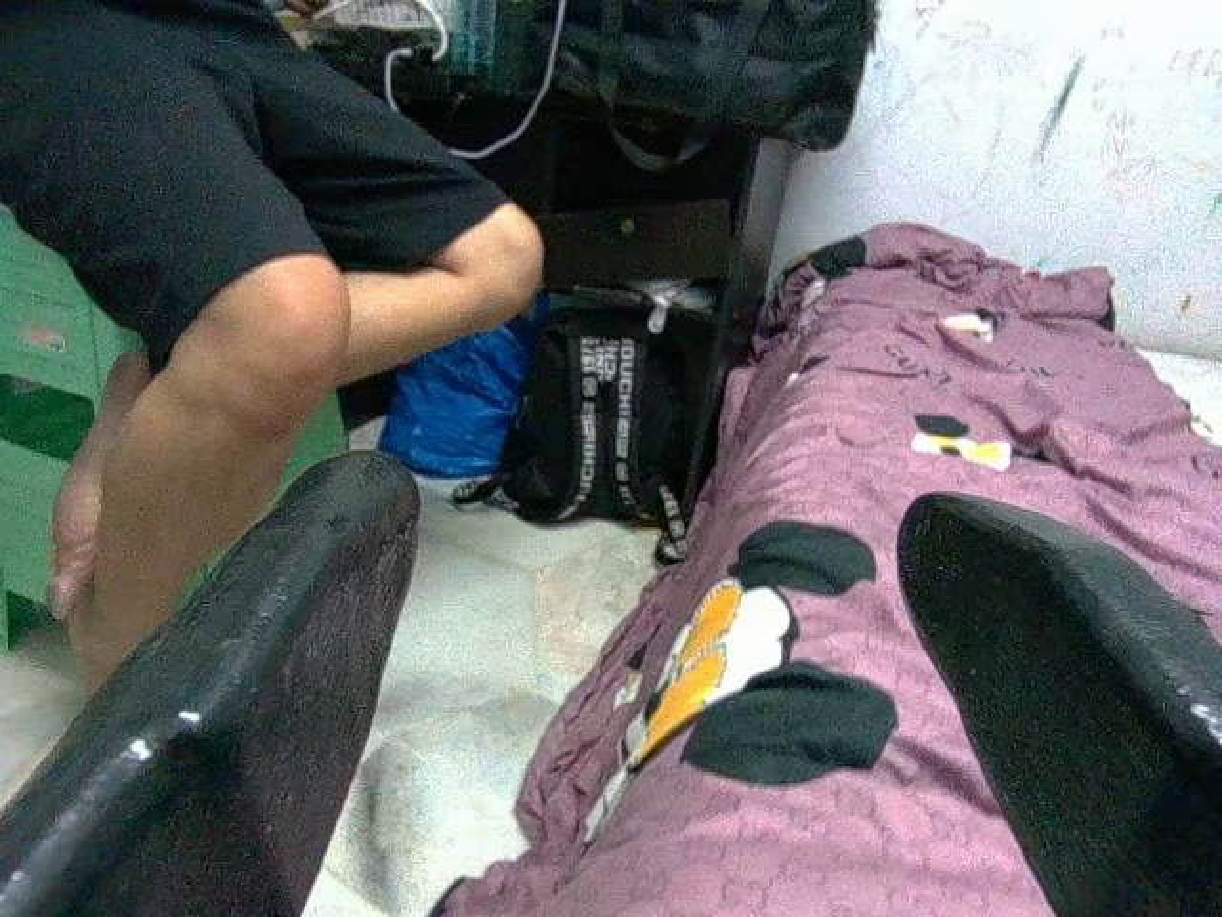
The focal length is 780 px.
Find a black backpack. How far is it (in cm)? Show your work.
Pixel: (600, 440)
Edges: (571, 519), (634, 293)
Size in pixels = √((634 - 571)² + (519 - 293)²) = 235 px
Real size ≈ 38.5 cm
Distance = focal length × real size / size in pixels = 780 × 38.5 / 235 = 127.8 cm
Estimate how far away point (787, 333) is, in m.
1.234
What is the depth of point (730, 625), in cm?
46.9
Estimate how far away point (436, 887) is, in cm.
72.2
